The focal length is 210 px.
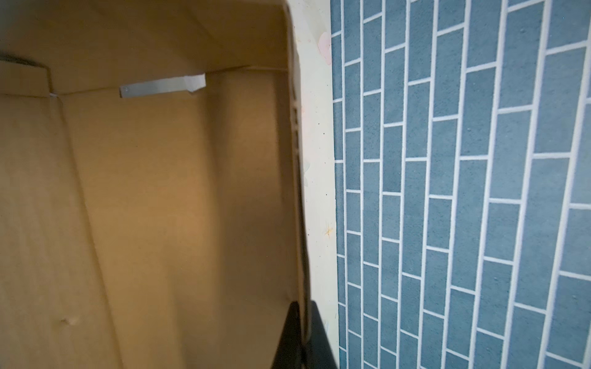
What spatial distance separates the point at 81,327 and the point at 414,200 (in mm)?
457

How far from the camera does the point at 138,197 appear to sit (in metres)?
0.137

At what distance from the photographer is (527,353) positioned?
33.3 centimetres

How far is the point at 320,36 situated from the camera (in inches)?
15.07

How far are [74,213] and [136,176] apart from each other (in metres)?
0.054

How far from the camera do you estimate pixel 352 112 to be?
17.61 inches

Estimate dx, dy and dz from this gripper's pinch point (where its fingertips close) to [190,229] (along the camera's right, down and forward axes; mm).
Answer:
(-69, -28, 38)

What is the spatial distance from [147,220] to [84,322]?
8.9cm

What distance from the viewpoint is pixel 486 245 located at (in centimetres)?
34.4

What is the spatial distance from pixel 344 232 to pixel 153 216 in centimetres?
42.6

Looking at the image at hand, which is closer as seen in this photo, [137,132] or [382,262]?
[137,132]

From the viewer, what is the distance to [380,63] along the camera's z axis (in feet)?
1.313

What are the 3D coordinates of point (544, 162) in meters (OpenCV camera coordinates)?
(0.341, -0.042, 0.291)

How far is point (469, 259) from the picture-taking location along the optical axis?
36.0 cm

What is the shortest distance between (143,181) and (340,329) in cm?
58.3

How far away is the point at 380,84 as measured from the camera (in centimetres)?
40.5

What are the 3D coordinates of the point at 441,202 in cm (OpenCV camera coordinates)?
(25.1, 1.6, 37.3)

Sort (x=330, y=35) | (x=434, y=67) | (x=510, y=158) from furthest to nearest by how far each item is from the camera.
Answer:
(x=330, y=35), (x=434, y=67), (x=510, y=158)

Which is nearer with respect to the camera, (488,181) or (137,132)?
(137,132)

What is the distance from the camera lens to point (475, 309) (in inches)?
14.42

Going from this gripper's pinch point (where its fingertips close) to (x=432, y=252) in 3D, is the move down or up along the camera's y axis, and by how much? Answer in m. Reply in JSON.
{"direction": "down", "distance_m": 0.054}

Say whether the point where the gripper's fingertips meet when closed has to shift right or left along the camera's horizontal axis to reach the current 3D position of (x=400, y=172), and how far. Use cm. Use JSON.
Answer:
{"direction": "right", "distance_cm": 19.6}

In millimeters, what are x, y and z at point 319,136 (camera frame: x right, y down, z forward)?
(36, -101, 399)

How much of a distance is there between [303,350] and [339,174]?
1.435 ft

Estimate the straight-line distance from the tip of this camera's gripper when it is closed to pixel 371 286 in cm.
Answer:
44.8

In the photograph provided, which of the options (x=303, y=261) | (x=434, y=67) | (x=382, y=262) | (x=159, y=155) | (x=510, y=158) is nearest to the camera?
(x=303, y=261)

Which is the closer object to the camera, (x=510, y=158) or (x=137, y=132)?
(x=137, y=132)
